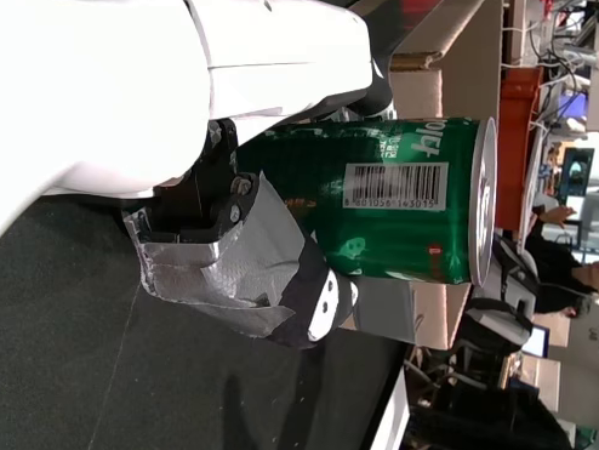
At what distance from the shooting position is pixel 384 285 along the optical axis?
1.026 ft

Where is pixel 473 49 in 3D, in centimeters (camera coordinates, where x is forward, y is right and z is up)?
(38.2, 13.8, 14.0)

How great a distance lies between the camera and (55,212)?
16.1 centimetres

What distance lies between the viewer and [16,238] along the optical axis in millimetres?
150

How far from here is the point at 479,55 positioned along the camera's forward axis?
0.381 metres

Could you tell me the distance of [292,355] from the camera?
33.3 centimetres

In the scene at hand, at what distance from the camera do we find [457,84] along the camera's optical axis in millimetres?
403

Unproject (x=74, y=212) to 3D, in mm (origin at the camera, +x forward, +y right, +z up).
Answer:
(167, -77, 4)

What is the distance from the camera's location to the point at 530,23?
1375mm

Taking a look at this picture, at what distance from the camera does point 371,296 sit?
32.4 cm

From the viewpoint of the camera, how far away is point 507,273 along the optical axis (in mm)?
2004
